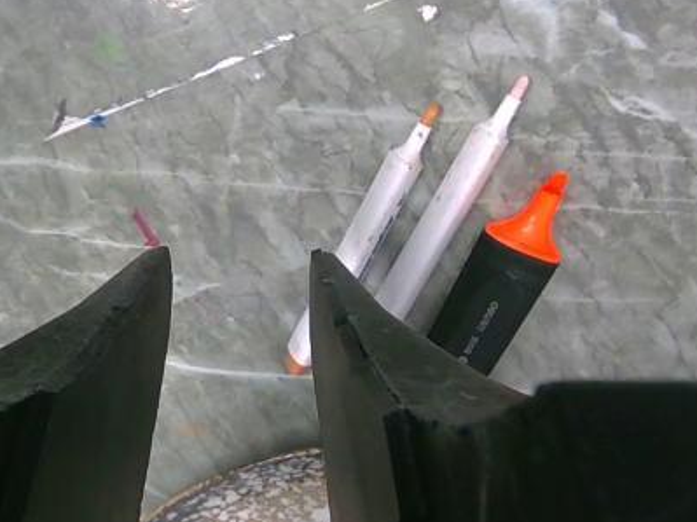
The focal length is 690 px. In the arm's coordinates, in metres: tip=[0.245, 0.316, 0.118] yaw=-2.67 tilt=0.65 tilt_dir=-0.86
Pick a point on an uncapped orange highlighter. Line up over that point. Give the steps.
Uncapped orange highlighter: at (496, 280)
Where the gripper would land: (300, 164)
Gap right in the picture: about 0.069 m
Gap up in the picture: about -0.034 m
Picture right, in the arm's axes = (cos(yaw), sin(yaw)) = (cos(-2.67), sin(-2.67)) = (-0.891, -0.454)
Picture up, in the arm's axes = (-sin(yaw), cos(yaw)) = (0.454, -0.891)
Move = gap right * picture right + gap up * picture up = 0.069 * (-0.891, -0.454) + (-0.034) * (0.454, -0.891) = (-0.077, -0.001) m
Target = tip + move = (0.245, 0.316) + (-0.077, -0.001) = (0.168, 0.315) m
Distance to move = sqrt((-0.077)^2 + (-0.001)^2) = 0.077 m
Lined up to begin with (within 0.02 m)? 0.077 >= 0.02, so no
